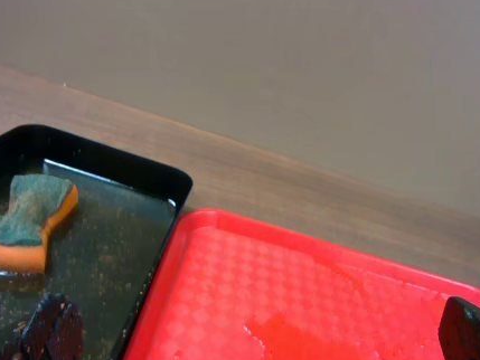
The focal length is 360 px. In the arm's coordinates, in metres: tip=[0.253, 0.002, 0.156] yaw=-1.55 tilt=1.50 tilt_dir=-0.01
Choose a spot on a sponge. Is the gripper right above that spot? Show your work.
Sponge: at (5, 246)
Spot straight below the gripper: below the picture
Offset right in the picture ≈ -0.141 m
Offset up in the picture ≈ 0.134 m
Picture right, in the arm's axes = (cos(yaw), sin(yaw)) = (cos(-1.55), sin(-1.55)) = (0.021, -1.000)
Picture up, in the arm's axes = (-sin(yaw), cos(yaw)) = (1.000, 0.021)
Move = offset right * picture right + offset up * picture up = -0.141 * (0.021, -1.000) + 0.134 * (1.000, 0.021) = (0.131, 0.144) m
Goal = tip + move = (0.253, 0.002) + (0.131, 0.144) = (0.384, 0.146) m
Distance to move = sqrt(0.131^2 + 0.144^2) = 0.195 m
Lined up (within 0.02 m)? 0.195 >= 0.02, so no
